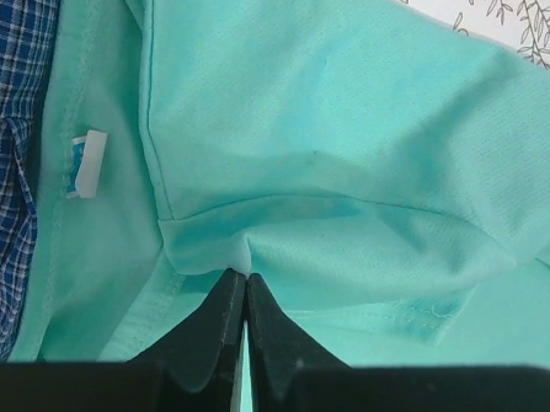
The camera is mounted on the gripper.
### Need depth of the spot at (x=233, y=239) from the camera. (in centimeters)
19.3 cm from the camera.

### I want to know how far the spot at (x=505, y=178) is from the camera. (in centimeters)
The camera is 20.0 cm from the spot at (x=505, y=178).

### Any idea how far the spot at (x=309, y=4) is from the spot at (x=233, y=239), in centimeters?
Estimated: 9.3 cm.

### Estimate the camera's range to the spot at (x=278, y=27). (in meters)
0.178 m, roughly.

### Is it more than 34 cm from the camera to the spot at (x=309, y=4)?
no

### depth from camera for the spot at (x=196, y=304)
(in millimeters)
208 mm.

